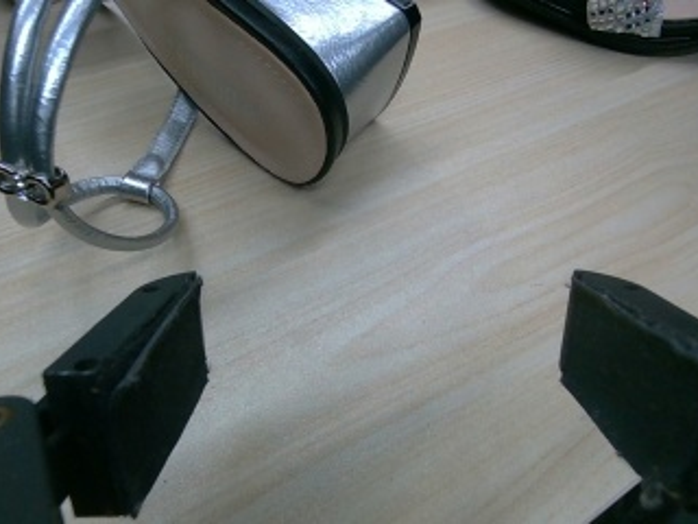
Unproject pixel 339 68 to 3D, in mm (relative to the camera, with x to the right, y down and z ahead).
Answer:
(-3, -56, 136)

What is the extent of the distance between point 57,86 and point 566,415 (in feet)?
0.485

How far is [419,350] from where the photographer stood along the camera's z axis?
0.139 meters

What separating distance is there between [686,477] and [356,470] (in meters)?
0.072

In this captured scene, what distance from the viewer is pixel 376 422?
0.411 feet

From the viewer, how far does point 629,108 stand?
21.8cm

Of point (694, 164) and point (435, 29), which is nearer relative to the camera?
point (694, 164)

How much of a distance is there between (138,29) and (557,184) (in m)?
0.164

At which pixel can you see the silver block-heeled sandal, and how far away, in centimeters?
(306, 75), 13.1 centimeters

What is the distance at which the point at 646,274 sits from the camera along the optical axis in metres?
0.162

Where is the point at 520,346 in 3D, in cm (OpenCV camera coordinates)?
(5.1, 2.5, 14.2)

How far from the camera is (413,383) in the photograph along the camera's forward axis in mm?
132

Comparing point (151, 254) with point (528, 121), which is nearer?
point (151, 254)

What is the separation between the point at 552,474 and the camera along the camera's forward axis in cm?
12.1

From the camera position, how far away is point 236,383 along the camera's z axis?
0.129 meters

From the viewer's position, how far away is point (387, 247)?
0.159 m

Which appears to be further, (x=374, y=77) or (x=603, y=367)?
(x=374, y=77)

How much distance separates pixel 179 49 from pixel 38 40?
0.065 m
